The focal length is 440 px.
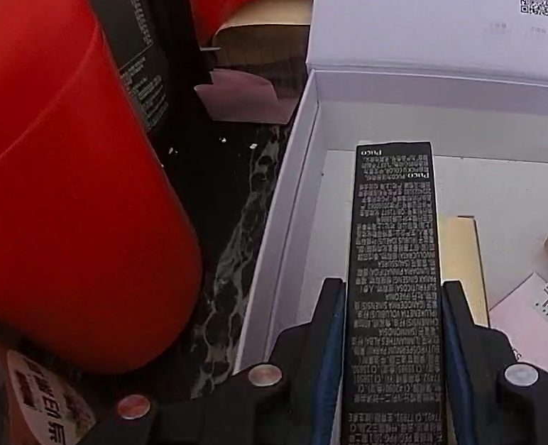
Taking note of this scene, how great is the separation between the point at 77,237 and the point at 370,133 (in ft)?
0.505

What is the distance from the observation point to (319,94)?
0.204m

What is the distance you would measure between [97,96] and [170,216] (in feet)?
0.214

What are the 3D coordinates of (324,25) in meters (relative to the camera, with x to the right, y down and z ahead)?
(0.021, -0.093, 0.191)

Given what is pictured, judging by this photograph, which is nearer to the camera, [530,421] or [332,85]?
[530,421]

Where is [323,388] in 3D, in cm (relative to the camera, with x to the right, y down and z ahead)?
(0.9, 3.4, 8.5)

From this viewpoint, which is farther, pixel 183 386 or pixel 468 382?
pixel 183 386

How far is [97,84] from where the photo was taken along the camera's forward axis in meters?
0.119

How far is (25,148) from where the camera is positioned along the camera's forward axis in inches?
3.90

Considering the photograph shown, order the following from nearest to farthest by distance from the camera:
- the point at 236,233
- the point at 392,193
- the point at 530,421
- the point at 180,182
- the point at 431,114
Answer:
1. the point at 530,421
2. the point at 392,193
3. the point at 431,114
4. the point at 236,233
5. the point at 180,182

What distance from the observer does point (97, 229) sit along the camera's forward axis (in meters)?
0.132

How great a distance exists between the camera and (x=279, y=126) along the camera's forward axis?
0.860 ft

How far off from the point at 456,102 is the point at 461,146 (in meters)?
0.030

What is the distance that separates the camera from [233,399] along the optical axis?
80 mm

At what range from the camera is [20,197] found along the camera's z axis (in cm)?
10.4

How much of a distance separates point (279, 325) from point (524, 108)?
15.3 cm

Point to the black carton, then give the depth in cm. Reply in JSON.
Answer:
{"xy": [395, 338], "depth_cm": 10.3}

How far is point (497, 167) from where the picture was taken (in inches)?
8.24
